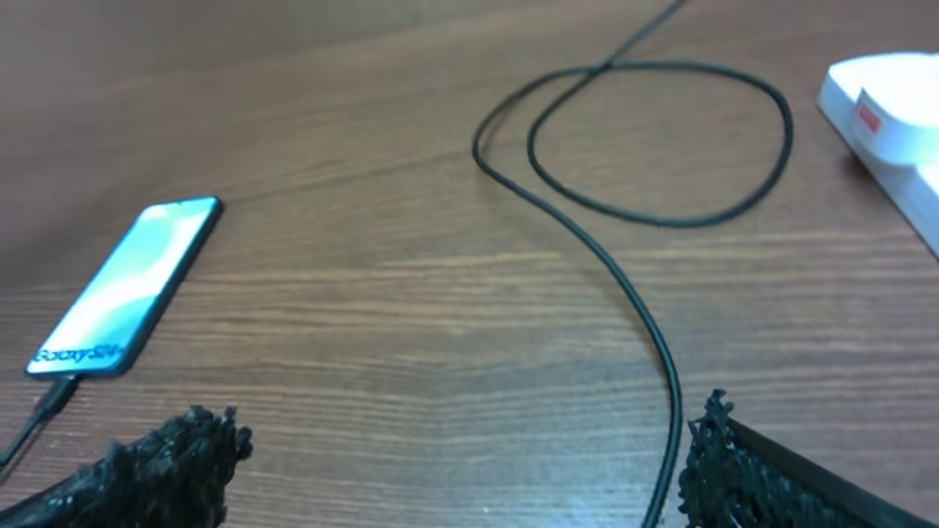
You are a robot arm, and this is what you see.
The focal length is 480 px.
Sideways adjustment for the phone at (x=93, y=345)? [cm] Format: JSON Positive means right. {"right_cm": -24.1}
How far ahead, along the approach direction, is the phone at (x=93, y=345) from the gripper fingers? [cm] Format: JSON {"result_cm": 18.1}
